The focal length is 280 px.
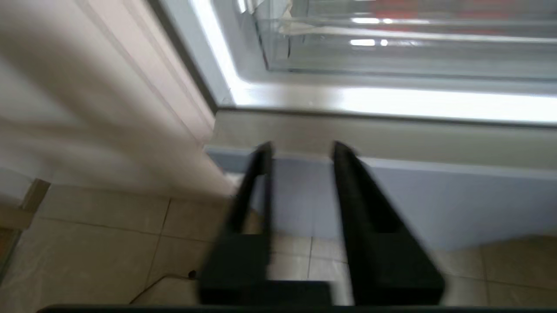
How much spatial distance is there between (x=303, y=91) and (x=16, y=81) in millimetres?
448

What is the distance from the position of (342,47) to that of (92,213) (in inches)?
53.07

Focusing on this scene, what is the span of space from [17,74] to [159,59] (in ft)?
0.83

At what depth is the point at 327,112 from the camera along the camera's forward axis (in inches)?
15.01

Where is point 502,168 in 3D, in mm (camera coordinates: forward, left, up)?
(332, -266, -16)

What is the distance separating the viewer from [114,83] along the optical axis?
409 millimetres

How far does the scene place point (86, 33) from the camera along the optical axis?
1.046 ft

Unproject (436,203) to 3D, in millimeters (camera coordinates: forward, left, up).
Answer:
(485, -272, -82)

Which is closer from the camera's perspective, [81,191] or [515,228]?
[515,228]

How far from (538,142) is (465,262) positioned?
864mm

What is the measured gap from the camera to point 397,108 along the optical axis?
1.160ft

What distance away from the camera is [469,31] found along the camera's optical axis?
31.2 cm

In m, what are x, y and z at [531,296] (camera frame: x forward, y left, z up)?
(0.953, -0.859, -0.482)

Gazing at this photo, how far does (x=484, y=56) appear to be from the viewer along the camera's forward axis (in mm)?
319

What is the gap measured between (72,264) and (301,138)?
1308 millimetres

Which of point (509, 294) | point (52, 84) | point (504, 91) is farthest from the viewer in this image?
point (509, 294)

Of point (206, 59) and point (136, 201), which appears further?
point (136, 201)

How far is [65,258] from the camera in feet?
3.93

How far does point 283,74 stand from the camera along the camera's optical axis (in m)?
0.34

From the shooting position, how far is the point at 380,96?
342 mm

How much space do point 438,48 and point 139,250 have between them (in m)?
1.23

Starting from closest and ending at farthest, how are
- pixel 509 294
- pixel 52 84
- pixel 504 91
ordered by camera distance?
1. pixel 504 91
2. pixel 52 84
3. pixel 509 294

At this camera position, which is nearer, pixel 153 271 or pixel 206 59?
pixel 206 59
